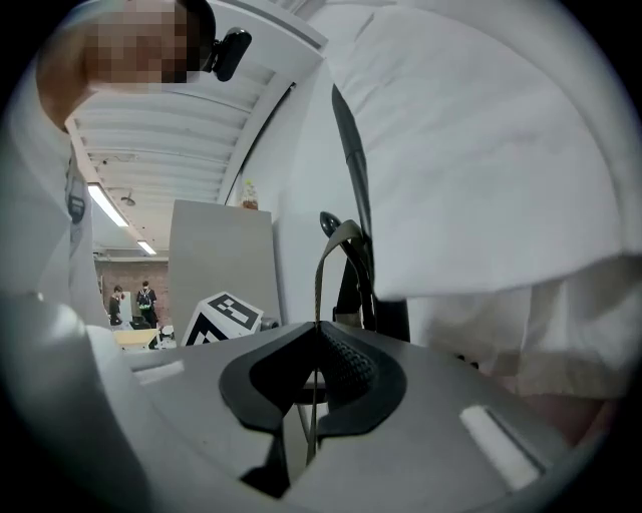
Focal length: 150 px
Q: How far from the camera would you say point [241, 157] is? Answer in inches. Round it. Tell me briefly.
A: Measured from the camera, point [241, 157] is 44 in away.
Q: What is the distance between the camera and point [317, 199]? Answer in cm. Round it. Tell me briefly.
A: Measured from the camera, point [317, 199] is 47 cm away.
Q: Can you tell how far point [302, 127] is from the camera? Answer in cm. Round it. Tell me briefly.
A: Along the camera's viewing axis, point [302, 127] is 55 cm out.
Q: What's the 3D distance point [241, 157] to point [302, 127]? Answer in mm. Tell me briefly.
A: The estimated distance from point [302, 127] to point [241, 157] is 909 mm.
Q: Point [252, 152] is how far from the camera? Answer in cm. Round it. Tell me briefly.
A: From the lens, point [252, 152] is about 108 cm away.
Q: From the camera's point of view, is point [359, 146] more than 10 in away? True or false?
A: false
